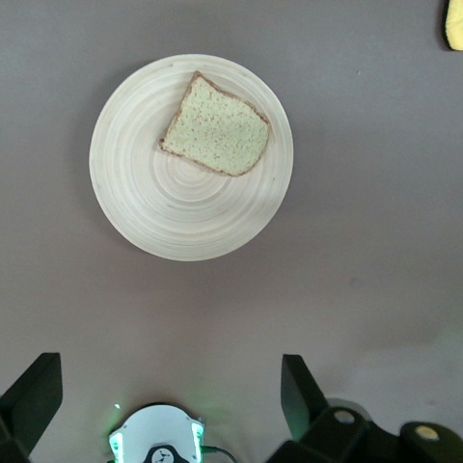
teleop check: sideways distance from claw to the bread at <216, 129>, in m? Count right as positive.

0.040

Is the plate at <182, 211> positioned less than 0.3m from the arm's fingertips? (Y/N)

N

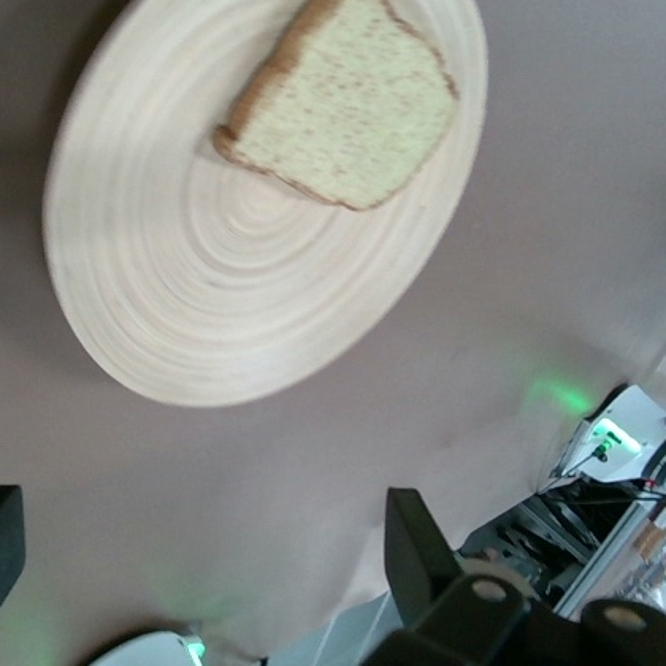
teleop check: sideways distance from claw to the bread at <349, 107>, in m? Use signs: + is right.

0.071

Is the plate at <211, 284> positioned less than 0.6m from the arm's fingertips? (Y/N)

Y

